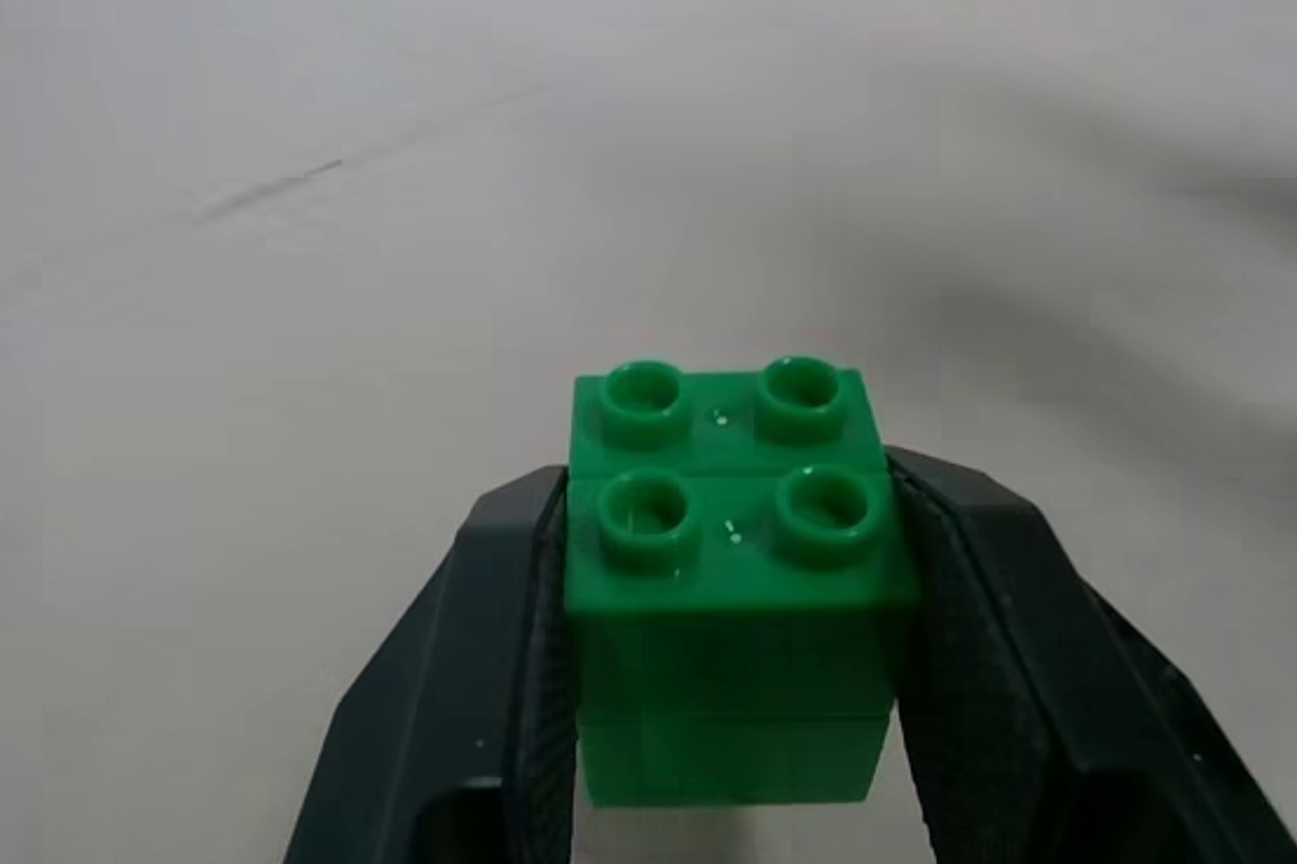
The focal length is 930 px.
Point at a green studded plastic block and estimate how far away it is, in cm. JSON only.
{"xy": [733, 574], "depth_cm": 7.9}
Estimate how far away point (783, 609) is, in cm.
7.7
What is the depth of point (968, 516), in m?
0.075
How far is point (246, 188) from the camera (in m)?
0.283
